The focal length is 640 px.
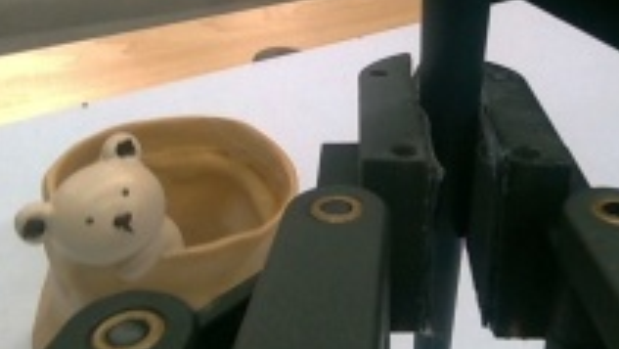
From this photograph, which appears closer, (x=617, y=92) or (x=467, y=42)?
(x=467, y=42)

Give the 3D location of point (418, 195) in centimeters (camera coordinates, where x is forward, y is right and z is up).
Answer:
(8.1, 1.4, -0.3)

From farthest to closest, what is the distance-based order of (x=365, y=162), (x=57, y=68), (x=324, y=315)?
(x=57, y=68), (x=365, y=162), (x=324, y=315)

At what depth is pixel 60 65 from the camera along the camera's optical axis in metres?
0.419

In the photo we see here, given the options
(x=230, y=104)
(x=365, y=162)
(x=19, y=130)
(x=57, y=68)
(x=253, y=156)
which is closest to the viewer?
(x=365, y=162)

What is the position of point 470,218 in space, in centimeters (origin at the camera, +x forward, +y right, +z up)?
(9.4, 2.4, -0.6)

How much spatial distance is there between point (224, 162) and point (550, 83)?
295mm

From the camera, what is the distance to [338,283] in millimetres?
64

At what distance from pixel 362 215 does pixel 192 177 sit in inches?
6.95

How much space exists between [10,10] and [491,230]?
6.538ft

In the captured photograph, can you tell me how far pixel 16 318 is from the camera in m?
0.254

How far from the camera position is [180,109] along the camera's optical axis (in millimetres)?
368

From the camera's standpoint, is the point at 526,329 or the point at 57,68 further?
the point at 57,68

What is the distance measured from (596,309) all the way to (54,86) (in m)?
0.391

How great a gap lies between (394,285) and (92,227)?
0.330ft

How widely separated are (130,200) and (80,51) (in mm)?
305

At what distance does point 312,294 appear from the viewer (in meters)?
0.063

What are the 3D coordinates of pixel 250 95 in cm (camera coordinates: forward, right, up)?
(38.7, -3.4, 4.8)

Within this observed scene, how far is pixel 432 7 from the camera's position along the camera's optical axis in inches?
3.37

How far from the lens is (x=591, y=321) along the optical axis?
2.79 inches

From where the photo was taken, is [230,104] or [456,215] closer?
[456,215]

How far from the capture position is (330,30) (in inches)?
19.87

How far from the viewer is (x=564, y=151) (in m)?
0.081
